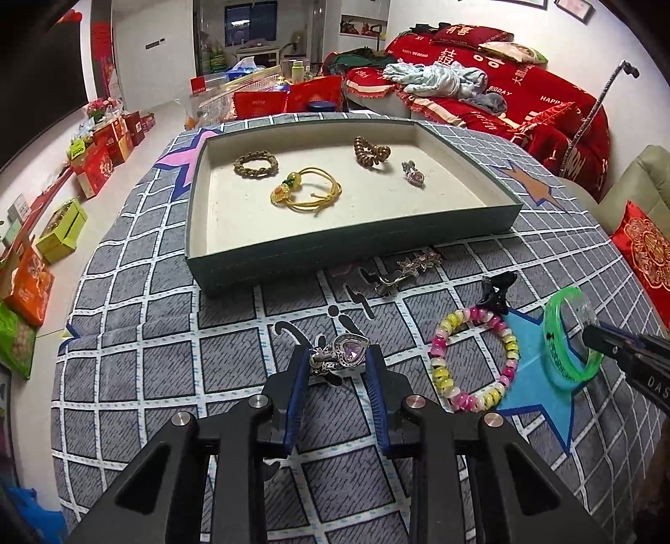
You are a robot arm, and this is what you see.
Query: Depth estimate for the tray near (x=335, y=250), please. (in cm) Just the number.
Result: 16.3
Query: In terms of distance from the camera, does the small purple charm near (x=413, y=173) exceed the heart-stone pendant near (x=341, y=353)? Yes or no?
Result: yes
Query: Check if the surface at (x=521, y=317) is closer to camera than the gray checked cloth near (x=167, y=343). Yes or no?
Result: no
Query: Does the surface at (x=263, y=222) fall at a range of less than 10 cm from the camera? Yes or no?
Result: no
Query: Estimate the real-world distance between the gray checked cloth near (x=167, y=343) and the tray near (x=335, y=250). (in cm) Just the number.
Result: 12.2
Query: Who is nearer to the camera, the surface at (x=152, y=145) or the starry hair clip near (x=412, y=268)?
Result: starry hair clip near (x=412, y=268)
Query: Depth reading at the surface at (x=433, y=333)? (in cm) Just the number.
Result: 15.0
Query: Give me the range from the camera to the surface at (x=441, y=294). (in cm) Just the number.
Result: 16.8
